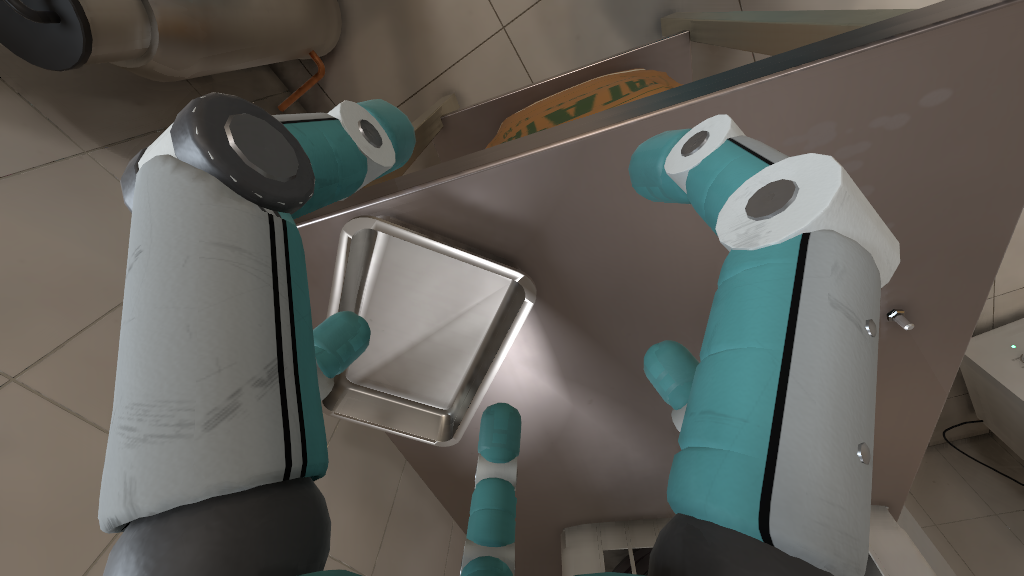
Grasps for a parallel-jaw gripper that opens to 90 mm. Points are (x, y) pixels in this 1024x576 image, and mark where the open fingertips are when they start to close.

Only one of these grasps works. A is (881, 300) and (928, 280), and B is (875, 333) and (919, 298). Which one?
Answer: B

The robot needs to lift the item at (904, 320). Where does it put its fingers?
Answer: [[874, 325], [919, 306]]

